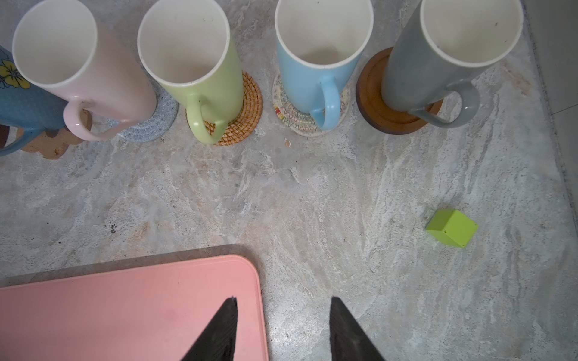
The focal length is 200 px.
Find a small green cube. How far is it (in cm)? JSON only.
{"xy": [450, 226], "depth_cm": 23.0}
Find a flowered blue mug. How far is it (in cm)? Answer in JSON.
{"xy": [43, 109], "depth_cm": 25.6}
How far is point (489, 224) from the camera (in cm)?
25.7
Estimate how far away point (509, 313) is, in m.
0.247
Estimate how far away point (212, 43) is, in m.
0.212
